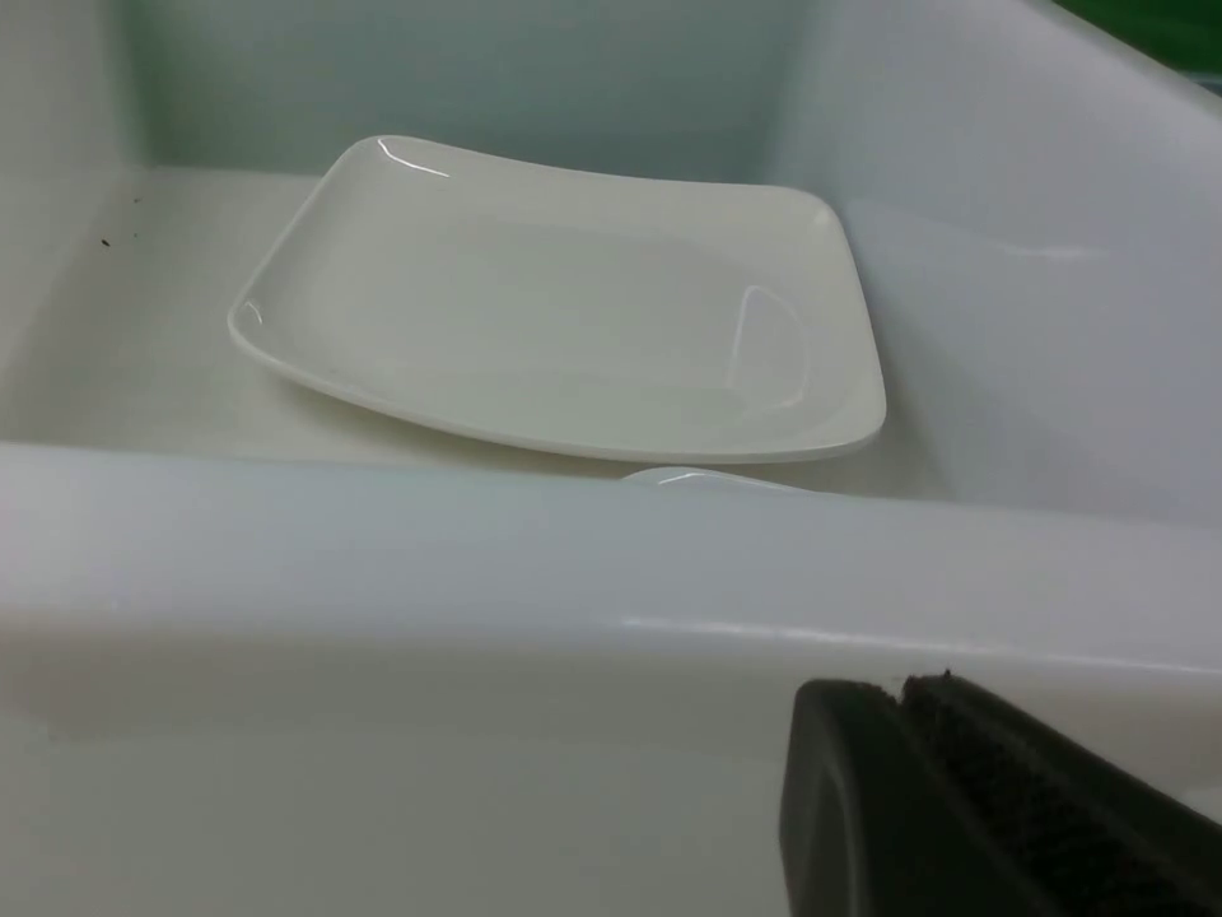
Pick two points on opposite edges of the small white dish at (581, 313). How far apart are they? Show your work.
Physical size ≈ 24.7 cm
Edges: (261, 266), (875, 347)
Size in the image = √((875 − 261)² + (347 − 266)²) = 619 px
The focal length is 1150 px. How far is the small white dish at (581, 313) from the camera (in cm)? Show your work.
Distance from the camera = focal length × physical size ÷ size in the image = 1150 × 24.7 ÷ 619 = 45.9 cm
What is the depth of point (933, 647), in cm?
13.1
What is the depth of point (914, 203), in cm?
44.2
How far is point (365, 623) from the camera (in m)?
0.128
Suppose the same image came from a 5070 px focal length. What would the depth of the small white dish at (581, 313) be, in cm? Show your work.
Distance from the camera = focal length × physical size ÷ size in the image = 5070 × 24.7 ÷ 619 = 202.3 cm
